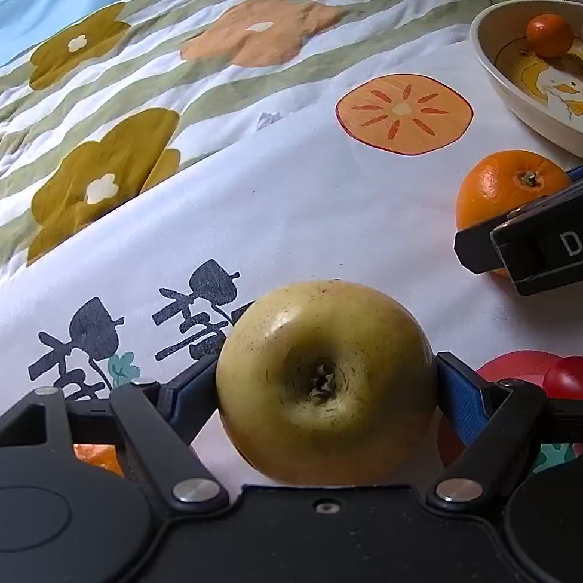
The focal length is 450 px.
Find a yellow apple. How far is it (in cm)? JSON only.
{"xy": [324, 371], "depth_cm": 11.7}
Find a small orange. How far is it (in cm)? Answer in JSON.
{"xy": [549, 34], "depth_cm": 26.7}
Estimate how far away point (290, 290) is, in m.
0.129
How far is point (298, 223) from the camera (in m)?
0.227
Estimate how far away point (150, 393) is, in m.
0.103
